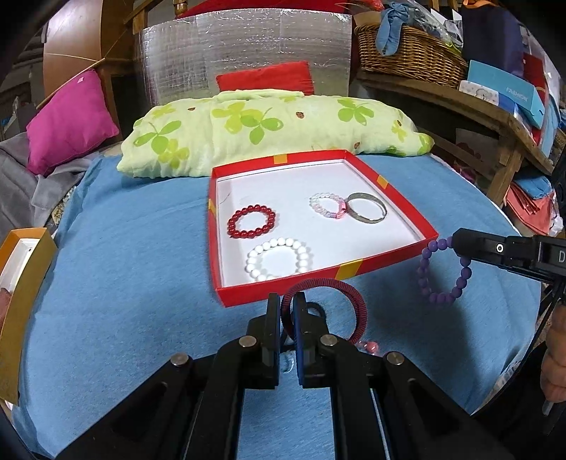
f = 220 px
### ok so point (422, 109) and point (373, 149), which one is further away from the camera in this shot
Point (422, 109).

### what depth is point (160, 282) at
21.9 cm.

### Estimate the distance between the camera and point (368, 305).
19.6 cm.

### At what distance from the camera does point (403, 350) appear?
16.0 cm.

### quick q: point (329, 192) under 20 cm from the cam? (Y/N)
N.

### Can you estimate how far point (329, 192) is from point (373, 149)?
23.2 cm.

